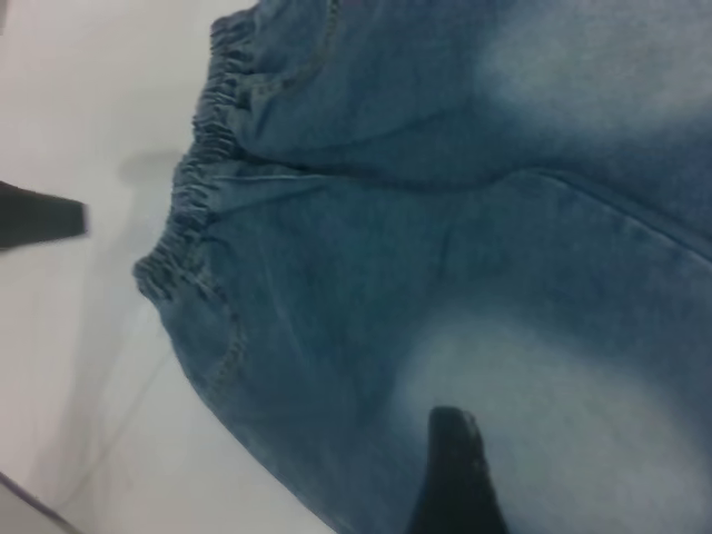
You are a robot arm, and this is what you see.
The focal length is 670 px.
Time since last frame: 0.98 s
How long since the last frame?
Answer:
It has been 0.98 s since the last frame.
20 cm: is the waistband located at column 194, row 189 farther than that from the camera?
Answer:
yes
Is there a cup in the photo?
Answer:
No, there is no cup in the photo.
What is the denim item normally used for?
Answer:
It is normally worn as clothing.
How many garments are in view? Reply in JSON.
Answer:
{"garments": 1}
